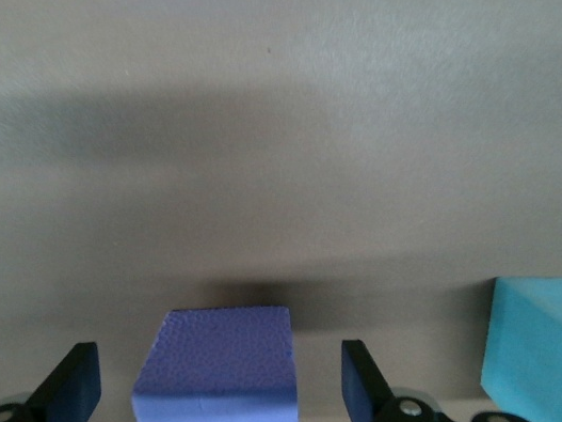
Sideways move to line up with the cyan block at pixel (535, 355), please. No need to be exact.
Right 12 cm.

